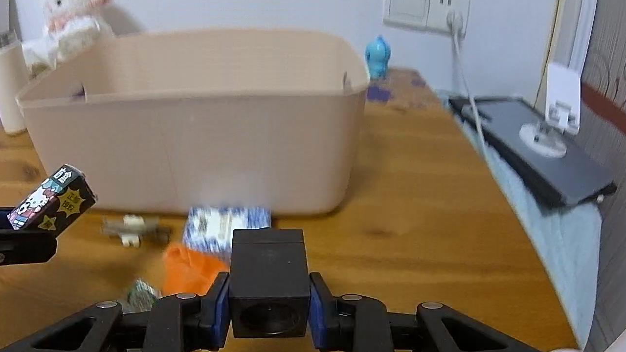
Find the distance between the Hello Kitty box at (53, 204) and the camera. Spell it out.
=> One hundred seventy-seven millimetres
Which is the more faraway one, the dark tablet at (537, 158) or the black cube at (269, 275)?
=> The dark tablet
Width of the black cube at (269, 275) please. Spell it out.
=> Twenty-nine millimetres
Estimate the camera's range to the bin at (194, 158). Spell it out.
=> Two hundred sixty-four millimetres
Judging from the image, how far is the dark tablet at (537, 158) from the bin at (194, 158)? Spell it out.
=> Five hundred thirty-seven millimetres
